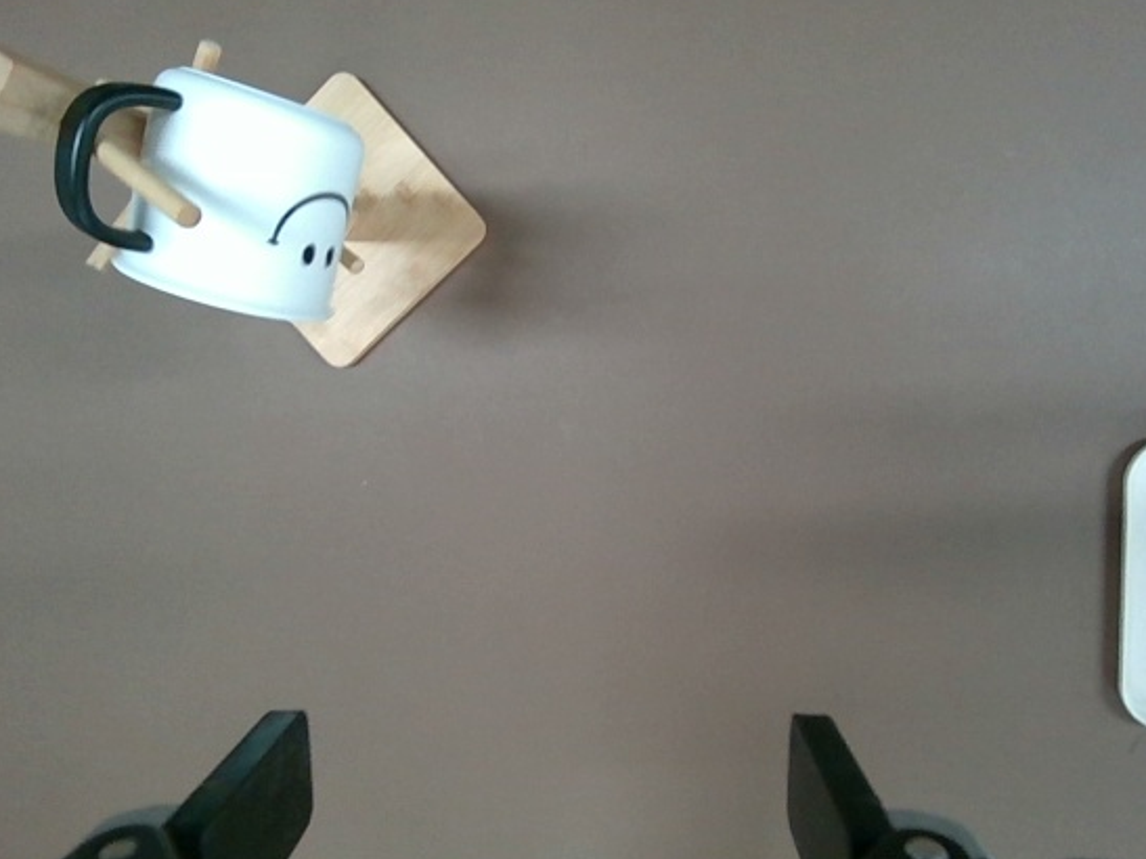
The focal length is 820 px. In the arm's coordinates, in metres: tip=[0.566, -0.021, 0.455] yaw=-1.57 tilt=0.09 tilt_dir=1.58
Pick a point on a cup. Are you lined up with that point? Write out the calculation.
Cup: at (239, 191)
Going straight down, the gripper lands at: (642, 478)
Offset right in the picture ≈ -0.147 m
Offset up in the picture ≈ 0.154 m
Picture right, in the arm's axes = (cos(yaw), sin(yaw)) = (cos(-1.57), sin(-1.57)) = (0.001, -1.000)
Picture up, in the arm's axes = (-sin(yaw), cos(yaw)) = (1.000, 0.001)
Move = offset right × picture right + offset up × picture up = -0.147 × (0.001, -1.000) + 0.154 × (1.000, 0.001) = (0.154, 0.147) m
Goal = tip + move = (0.566, -0.021) + (0.154, 0.147) = (0.720, 0.126) m
Distance to move = √(0.154² + 0.147²) = 0.213 m
Lined up (within 0.02 m)? 0.213 ≥ 0.02, so no
